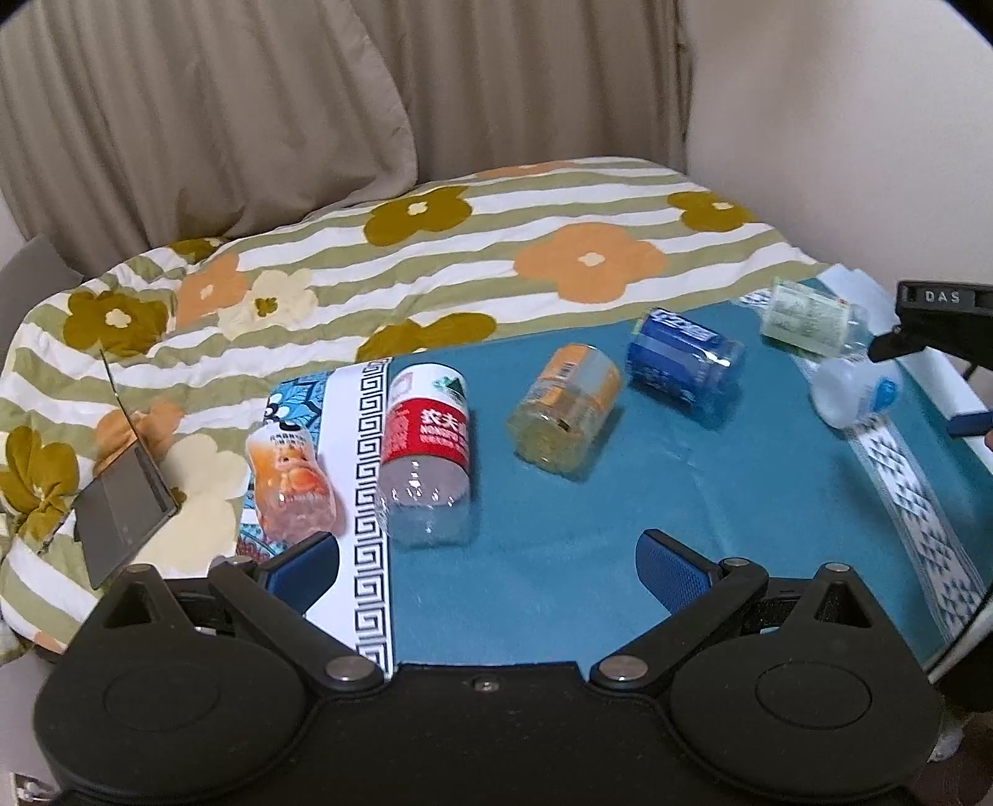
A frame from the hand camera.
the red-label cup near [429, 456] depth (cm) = 29
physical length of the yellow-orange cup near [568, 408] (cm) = 10
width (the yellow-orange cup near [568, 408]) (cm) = 6
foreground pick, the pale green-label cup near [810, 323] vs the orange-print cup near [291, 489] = orange-print cup
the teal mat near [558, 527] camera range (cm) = 30
